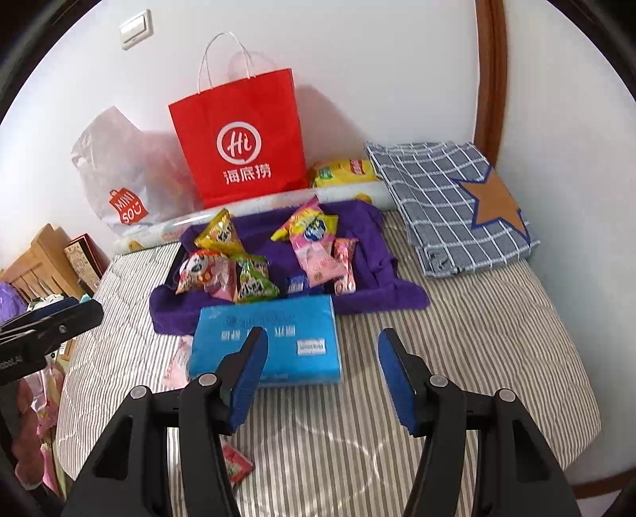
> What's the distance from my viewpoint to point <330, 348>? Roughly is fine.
0.22 metres
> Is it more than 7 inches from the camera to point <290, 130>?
Yep
